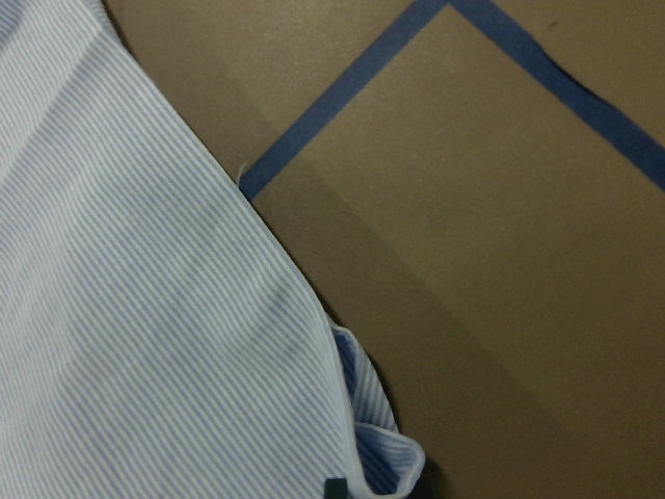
What's the spatial distance between the corner cloth at pixel (x=373, y=458) and point (x=281, y=322) in mm? Tell me briefly.
=> About 55 millimeters apart.
What's the depth of the corner cloth at pixel (x=373, y=458) in this frame in mm? Tell me briefly.
=> Estimated at 160 millimeters.
Answer this for the image: point (x=71, y=50) closer to the camera than point (x=599, y=289)? Write 1 for yes and 0 for no.
=> 0
Q: distance between point (x=179, y=277) and point (x=71, y=50) in mm? Tell me briefly.
=> Best guess: 108 millimeters.
Work out how far point (x=461, y=78) is from the camera's viewpoint. I need it in mm. Answer in a sentence.
=> The camera is 171 millimeters from point (x=461, y=78).
Can you tell how far point (x=179, y=277) is from the camera in mm? Answer in a sentence.
=> I'd say 179 millimeters.
Depth to point (x=314, y=454), please. I need it in mm. Tell me briefly.
=> Somewhere near 162 millimeters.
